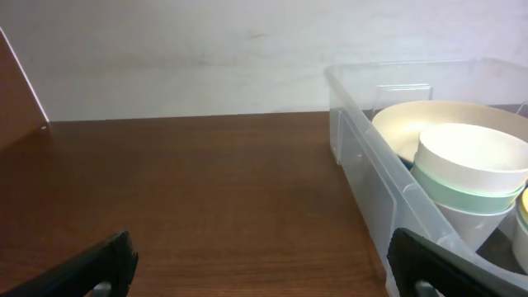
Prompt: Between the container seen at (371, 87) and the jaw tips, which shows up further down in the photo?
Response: In the photo, the jaw tips appear further down.

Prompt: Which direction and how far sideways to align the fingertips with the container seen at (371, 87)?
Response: 17.8 cm right, roughly.

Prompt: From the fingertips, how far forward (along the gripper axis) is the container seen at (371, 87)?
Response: The container seen at (371, 87) is 37.6 cm ahead.

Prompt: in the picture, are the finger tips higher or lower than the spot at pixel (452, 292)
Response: The finger tips are higher in the picture.

